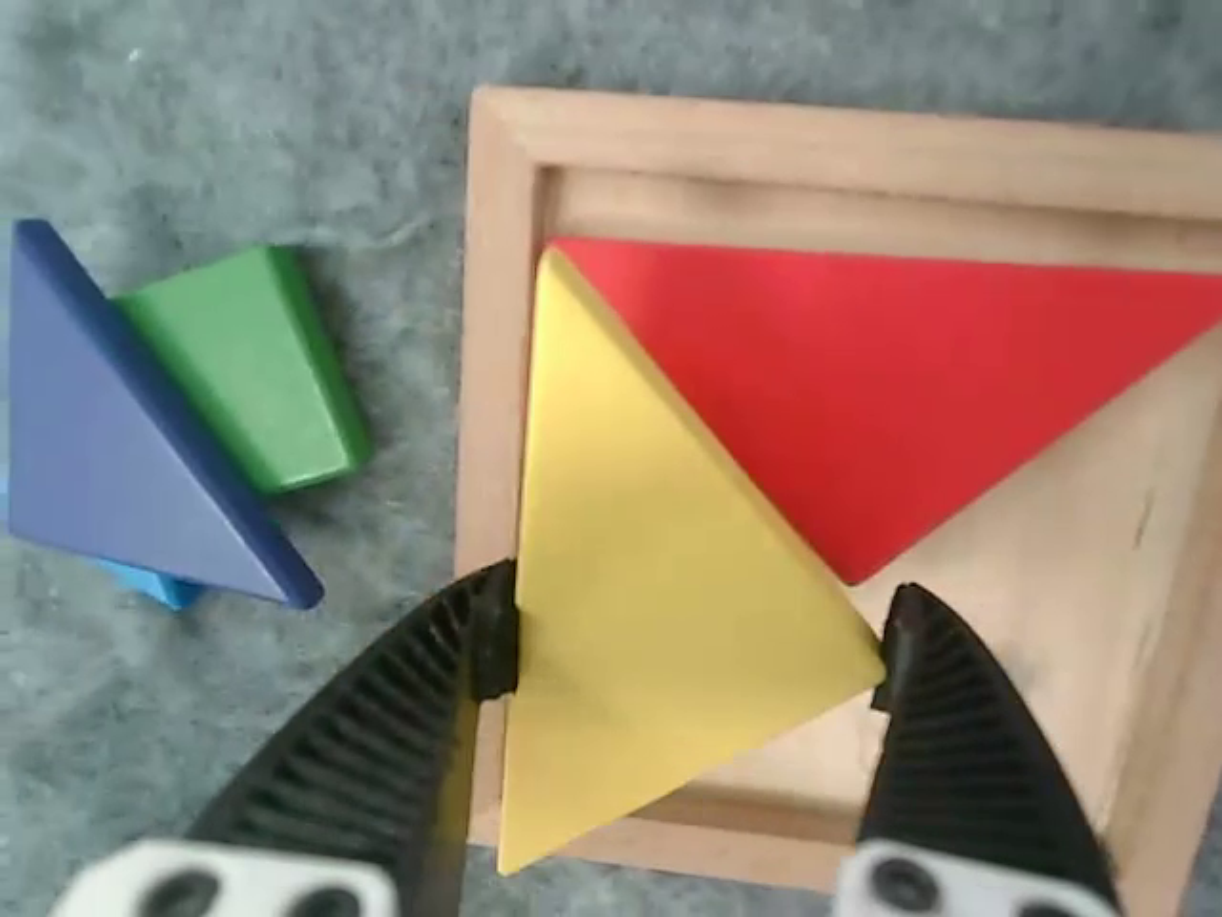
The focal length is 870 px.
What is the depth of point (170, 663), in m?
0.18
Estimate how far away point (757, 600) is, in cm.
12.1
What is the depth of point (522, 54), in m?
0.14
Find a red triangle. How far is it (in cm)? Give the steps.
Position in the image: (875, 390)
Endpoints: (871, 573), (889, 258)
Size in the image = √((889 − 871)² + (573 − 258)²) = 316 px
Real size ≈ 4.9 cm
Depth = focal length × real size / size in the image = 870 × 4.9 / 316 = 13.5 cm
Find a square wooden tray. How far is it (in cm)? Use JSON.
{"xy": [1083, 564], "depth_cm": 14.3}
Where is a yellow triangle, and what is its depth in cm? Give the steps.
Position in the image: (690, 631)
Endpoints: (520, 561), (836, 583)
Size in the image = √((836 − 520)² + (583 − 561)²) = 317 px
Real size ≈ 4.5 cm
Depth = focal length × real size / size in the image = 870 × 4.5 / 317 = 12.4 cm
